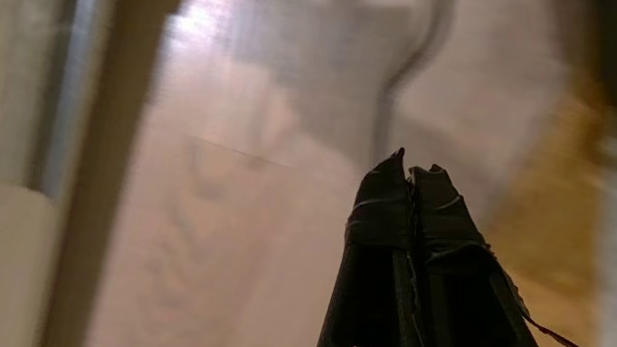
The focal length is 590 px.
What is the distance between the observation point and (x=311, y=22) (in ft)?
1.913

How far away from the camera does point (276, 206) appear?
2.238ft

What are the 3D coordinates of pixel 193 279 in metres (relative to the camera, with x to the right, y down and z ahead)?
(-0.136, 0.128, 0.722)

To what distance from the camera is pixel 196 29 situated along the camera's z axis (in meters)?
0.580

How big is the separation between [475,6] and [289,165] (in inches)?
9.98

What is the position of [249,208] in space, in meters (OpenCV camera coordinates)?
(-0.064, 0.040, 0.680)

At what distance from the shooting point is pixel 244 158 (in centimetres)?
64.8

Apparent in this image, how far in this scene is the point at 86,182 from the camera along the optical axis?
2.138 feet

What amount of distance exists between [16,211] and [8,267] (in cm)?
4.9

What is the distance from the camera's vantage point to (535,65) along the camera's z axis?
623 millimetres

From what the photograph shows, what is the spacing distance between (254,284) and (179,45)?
0.303m

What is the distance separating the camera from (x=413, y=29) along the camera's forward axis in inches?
23.42

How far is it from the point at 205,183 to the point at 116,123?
4.36 inches

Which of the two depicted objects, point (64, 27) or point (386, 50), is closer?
point (64, 27)

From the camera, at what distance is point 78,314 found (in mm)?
730

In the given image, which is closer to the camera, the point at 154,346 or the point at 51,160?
the point at 51,160

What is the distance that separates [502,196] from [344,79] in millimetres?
245

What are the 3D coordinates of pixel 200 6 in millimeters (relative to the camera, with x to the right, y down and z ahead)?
(-98, -156, 571)

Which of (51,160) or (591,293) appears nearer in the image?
(51,160)

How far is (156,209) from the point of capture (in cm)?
67.0

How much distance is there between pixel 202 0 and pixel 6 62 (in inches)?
12.02
